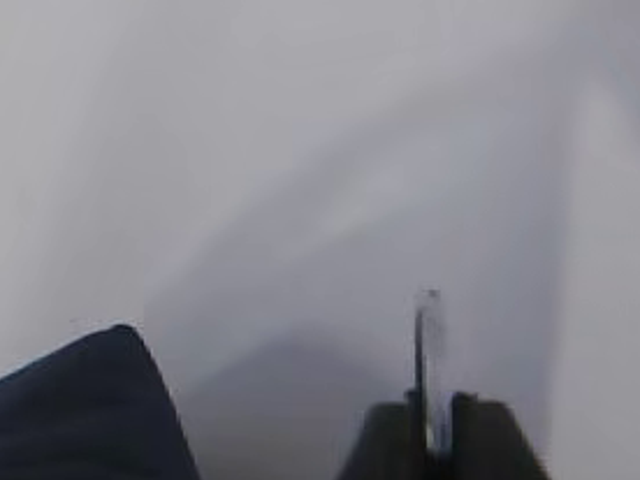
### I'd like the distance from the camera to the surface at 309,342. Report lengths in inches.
Approximately 9.7 inches

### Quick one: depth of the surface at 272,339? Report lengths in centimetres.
Approximately 25.1 centimetres

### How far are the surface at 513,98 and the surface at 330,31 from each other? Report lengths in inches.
Approximately 1.9 inches

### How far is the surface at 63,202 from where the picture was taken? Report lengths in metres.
Approximately 0.286 metres

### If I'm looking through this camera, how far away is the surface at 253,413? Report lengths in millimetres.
Approximately 250 millimetres

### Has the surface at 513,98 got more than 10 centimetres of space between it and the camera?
Yes

